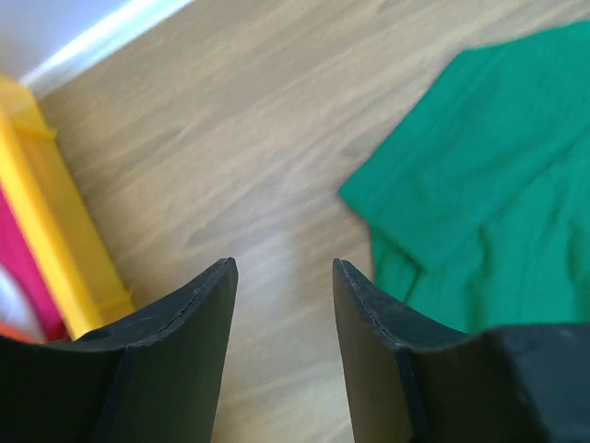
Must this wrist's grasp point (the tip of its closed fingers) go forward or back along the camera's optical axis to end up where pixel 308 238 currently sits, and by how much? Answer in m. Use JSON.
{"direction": "forward", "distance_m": 0.084}

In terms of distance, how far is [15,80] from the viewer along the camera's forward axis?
0.249 m

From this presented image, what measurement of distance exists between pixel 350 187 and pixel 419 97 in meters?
0.069

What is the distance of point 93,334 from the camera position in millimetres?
75

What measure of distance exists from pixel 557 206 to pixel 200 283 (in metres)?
0.204

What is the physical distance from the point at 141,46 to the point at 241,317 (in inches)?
7.73

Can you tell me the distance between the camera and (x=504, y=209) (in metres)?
0.209

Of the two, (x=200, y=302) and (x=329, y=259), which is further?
(x=329, y=259)

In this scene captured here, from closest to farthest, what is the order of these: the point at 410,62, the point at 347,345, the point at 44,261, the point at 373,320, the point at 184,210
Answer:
the point at 373,320
the point at 347,345
the point at 44,261
the point at 410,62
the point at 184,210

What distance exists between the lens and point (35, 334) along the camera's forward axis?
194 mm

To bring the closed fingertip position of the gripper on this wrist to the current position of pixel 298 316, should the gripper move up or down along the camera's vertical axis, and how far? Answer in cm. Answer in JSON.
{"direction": "down", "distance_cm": 4.2}

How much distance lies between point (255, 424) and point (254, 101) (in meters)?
0.217

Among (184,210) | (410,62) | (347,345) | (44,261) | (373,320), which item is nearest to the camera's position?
(373,320)

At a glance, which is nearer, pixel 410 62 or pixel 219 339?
pixel 219 339

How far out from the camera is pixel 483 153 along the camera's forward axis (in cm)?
21.1

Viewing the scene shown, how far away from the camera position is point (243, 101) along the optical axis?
236mm

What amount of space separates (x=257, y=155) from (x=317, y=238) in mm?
67

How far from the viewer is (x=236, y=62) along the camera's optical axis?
0.771 feet

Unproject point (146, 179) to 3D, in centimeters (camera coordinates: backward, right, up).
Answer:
(-24.8, -10.5, 3.3)

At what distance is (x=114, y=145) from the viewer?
9.85 inches

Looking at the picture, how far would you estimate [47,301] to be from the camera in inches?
7.92

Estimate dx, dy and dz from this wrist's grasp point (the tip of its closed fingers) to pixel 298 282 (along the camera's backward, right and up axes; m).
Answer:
(-0.087, 0.006, -0.020)

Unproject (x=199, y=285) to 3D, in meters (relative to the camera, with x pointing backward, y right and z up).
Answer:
(-0.112, -0.030, -0.018)

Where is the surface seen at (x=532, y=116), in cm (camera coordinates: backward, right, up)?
(-20.7, 13.6, 6.4)

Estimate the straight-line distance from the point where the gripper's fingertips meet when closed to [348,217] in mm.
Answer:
91

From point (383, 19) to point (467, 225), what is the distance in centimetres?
13.6
